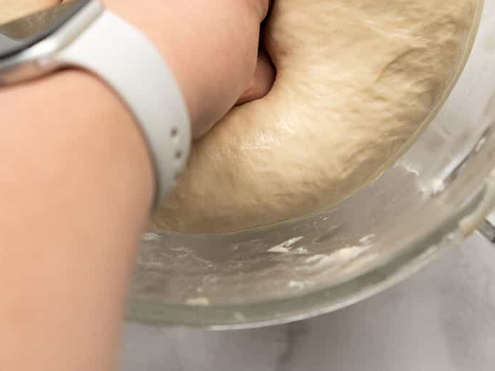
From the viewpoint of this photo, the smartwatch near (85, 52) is 312 millimetres away.
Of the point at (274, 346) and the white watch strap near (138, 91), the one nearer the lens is the white watch strap near (138, 91).
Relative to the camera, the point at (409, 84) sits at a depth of 454 millimetres.
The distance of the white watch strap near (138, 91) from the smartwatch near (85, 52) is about 16 millimetres.
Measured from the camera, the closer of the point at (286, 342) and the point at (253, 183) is the point at (253, 183).
